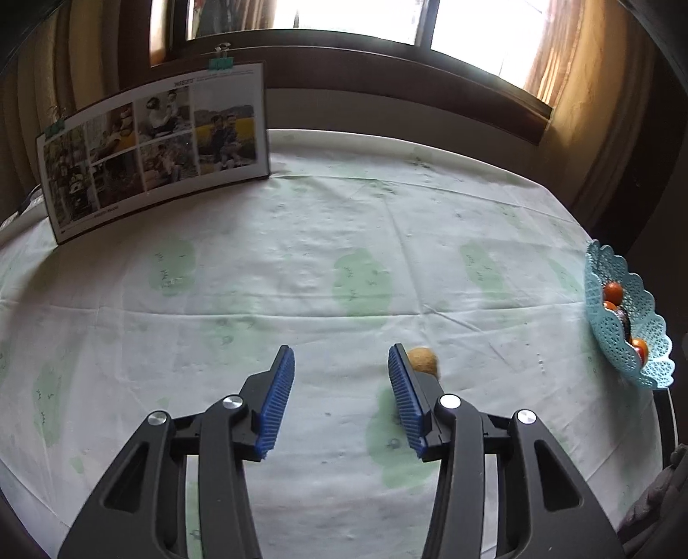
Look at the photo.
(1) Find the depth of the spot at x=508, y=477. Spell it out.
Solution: Five centimetres
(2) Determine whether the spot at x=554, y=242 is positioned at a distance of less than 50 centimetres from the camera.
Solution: Yes
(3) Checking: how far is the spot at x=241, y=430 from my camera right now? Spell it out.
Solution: Seven centimetres
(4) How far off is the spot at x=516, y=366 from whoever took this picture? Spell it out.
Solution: Sixteen centimetres
